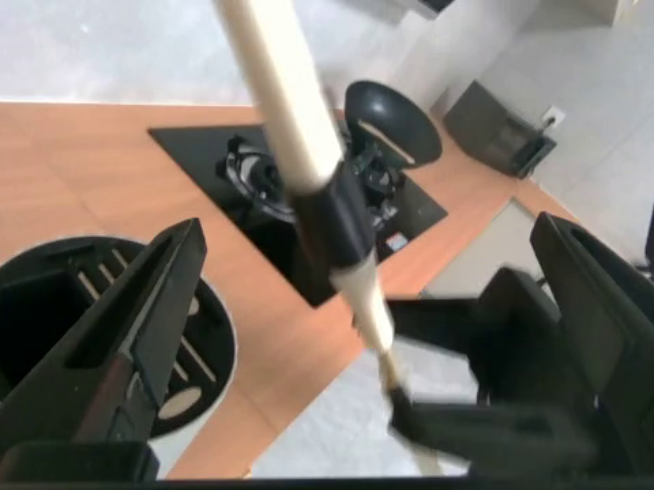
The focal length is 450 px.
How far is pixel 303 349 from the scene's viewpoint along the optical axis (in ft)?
1.978

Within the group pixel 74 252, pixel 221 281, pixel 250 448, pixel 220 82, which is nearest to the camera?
pixel 74 252

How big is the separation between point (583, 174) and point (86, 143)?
71.32 inches

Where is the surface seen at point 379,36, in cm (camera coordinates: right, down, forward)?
(13.2, -52.5, 111.2)

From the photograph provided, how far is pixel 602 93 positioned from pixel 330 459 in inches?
67.20

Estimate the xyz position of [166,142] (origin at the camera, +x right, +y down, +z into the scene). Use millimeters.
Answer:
(-272, -175, 761)

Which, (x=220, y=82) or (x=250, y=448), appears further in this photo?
(x=220, y=82)

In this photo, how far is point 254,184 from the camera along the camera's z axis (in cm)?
79.9

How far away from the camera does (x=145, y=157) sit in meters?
0.706

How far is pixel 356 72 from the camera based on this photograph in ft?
3.810

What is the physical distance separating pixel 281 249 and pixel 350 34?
589 mm

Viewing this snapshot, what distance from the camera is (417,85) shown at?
152.4cm

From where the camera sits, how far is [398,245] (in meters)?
0.873

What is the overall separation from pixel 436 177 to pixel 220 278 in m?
0.884

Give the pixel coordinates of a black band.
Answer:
[337,225]

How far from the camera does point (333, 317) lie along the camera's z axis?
690 millimetres

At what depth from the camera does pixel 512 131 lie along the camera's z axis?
1616 millimetres
